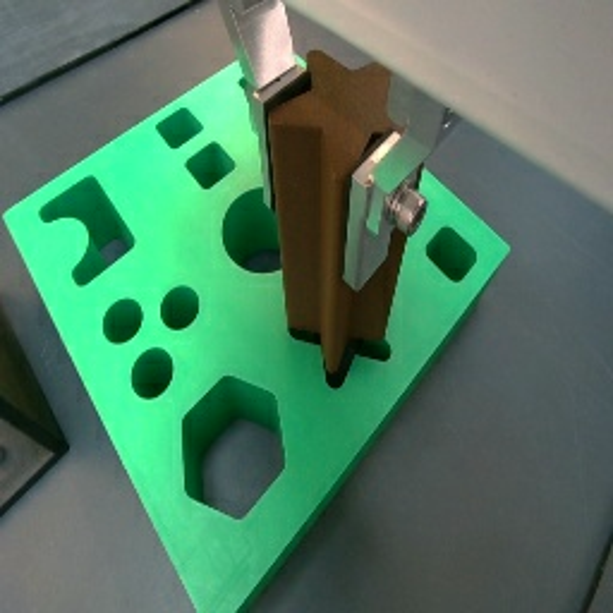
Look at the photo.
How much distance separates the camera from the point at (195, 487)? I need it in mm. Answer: 192 mm
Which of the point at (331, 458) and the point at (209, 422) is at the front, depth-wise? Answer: the point at (331, 458)
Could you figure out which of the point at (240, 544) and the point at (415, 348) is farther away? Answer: the point at (415, 348)
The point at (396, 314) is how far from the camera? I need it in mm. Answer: 210 mm
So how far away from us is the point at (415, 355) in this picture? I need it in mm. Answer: 200 mm
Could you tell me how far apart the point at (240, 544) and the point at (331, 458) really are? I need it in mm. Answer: 49 mm
